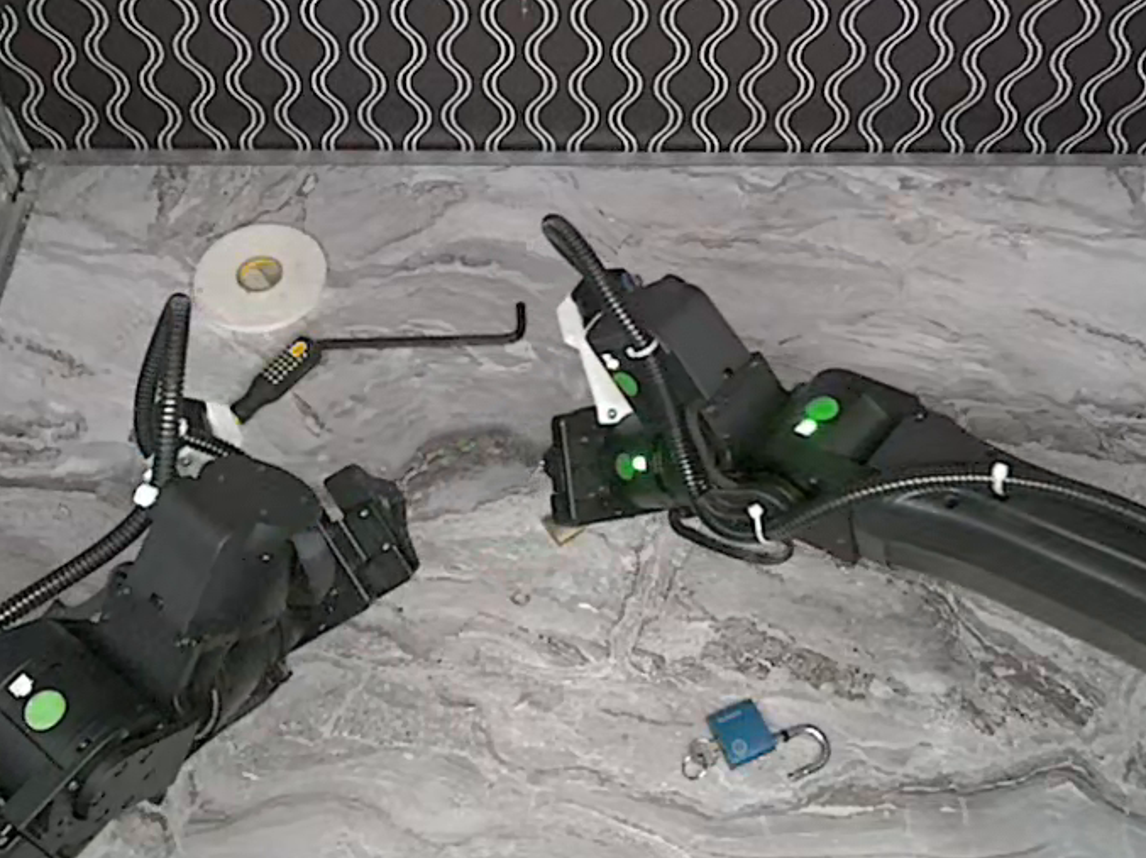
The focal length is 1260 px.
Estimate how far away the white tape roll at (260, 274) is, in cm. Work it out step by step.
True span ≈ 11.7 cm
Edges: (205, 247), (315, 302)
Span in pixels = sqrt((315 - 205)^2 + (302 - 247)^2) = 123 px
Distance from the camera = focal length * true span / span in pixels = 1260 * 11.7 / 123 = 119.9 cm
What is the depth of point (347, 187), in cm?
120.2
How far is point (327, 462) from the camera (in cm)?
101.5
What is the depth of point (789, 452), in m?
0.588
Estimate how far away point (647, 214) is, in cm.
118.2
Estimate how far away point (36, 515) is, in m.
0.983
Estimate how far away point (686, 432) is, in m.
0.624
